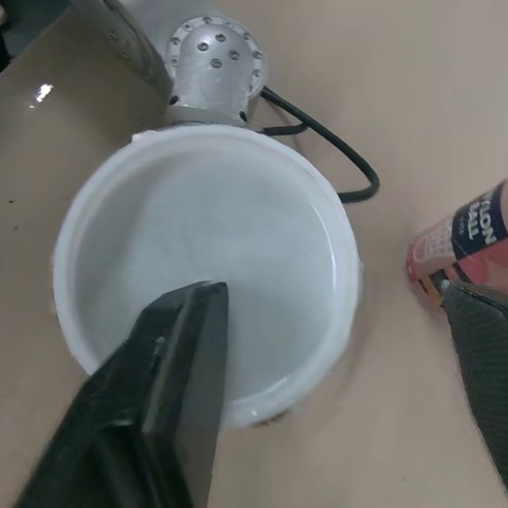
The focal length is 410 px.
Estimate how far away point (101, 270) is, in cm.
9.6
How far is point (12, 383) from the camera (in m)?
0.19
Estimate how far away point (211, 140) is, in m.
0.10
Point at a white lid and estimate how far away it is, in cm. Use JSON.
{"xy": [204, 270], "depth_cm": 10.4}
